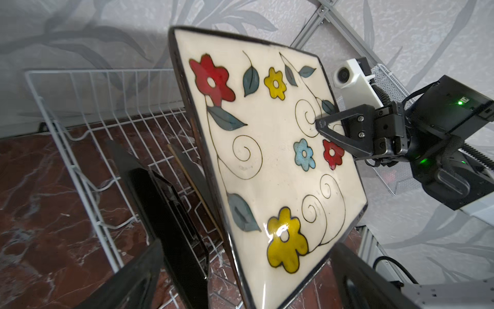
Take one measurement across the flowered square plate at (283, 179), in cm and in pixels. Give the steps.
Real size ≈ 21.9 cm
Opposite edges: (241, 36), (312, 277)
Size in the image = √((312 − 241)² + (277 − 36)²) = 251 px
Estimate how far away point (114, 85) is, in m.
0.385
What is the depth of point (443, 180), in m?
0.240
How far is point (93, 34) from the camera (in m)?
0.296
